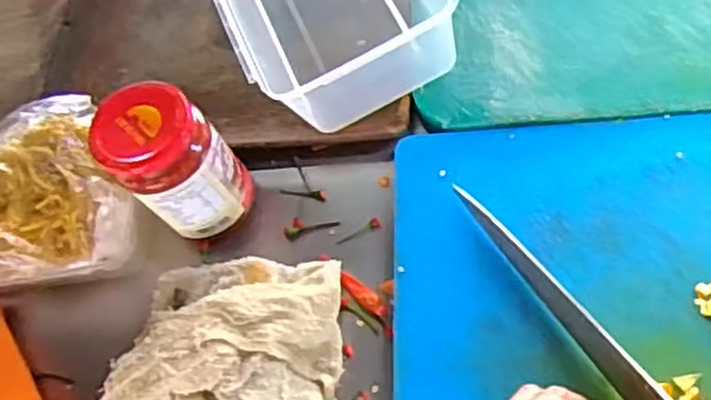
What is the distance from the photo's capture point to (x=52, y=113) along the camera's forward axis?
1.890 ft

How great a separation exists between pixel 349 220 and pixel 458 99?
0.125 meters

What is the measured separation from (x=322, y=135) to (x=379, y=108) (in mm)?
50

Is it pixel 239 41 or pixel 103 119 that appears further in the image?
pixel 239 41

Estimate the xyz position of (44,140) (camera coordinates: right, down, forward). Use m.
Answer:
(-0.212, -0.043, 0.565)

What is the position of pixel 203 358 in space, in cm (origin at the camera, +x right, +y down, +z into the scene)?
(-9.1, 10.0, 49.2)

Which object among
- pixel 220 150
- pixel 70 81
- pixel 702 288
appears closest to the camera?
pixel 702 288

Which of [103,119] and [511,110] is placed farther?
[511,110]

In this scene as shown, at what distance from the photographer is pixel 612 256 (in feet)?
1.611

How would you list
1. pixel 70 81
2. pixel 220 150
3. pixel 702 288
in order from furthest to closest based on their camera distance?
pixel 70 81 > pixel 220 150 > pixel 702 288

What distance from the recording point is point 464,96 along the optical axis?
0.562 m

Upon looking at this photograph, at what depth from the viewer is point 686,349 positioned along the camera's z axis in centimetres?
45.2

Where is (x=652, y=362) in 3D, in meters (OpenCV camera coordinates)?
(0.194, 0.107, 0.456)

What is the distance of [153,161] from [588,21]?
1.131 feet

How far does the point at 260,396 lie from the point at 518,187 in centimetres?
22.6

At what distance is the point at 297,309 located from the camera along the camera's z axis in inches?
19.97

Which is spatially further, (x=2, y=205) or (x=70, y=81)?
(x=70, y=81)

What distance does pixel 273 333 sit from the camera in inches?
19.55

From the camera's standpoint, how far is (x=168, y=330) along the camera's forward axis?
0.504m

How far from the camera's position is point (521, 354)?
1.561ft

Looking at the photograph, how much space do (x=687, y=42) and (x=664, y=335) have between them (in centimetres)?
23.6

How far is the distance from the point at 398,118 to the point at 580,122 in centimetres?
14.2

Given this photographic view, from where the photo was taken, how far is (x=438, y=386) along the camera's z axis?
0.477m
